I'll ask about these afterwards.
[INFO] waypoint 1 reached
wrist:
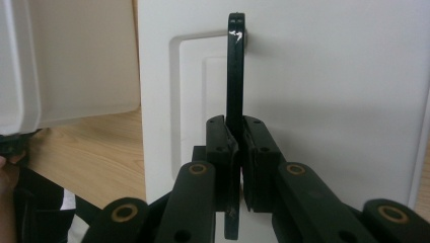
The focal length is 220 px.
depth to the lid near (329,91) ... 16.4 centimeters
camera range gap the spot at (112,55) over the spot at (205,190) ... 17.0 centimeters
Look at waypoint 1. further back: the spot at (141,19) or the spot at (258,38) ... the spot at (141,19)
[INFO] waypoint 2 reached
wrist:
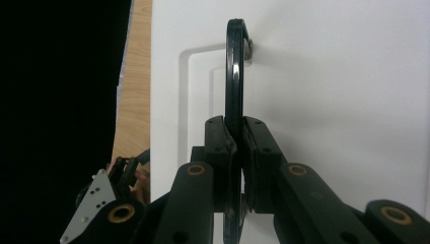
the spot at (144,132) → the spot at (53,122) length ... 25.3 centimeters
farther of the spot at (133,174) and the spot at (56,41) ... the spot at (56,41)
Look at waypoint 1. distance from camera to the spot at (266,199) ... 8.1 centimeters
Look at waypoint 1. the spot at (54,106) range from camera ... 18.4 centimeters
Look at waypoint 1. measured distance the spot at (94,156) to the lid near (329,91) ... 33.4 centimeters
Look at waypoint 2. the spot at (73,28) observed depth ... 48.9 centimeters
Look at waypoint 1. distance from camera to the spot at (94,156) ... 34.2 centimeters
